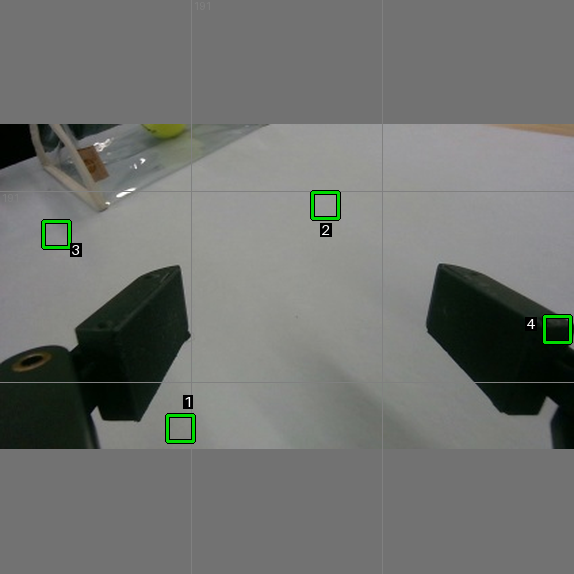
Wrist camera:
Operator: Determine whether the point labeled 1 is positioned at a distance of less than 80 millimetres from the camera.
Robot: no
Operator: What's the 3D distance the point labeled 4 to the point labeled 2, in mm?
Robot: Roughly 197 millimetres.
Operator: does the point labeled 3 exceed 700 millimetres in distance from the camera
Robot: no
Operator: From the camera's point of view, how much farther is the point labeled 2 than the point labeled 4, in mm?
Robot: I'd say 180 millimetres.
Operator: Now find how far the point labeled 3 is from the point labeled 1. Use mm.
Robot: That's roughly 261 millimetres.
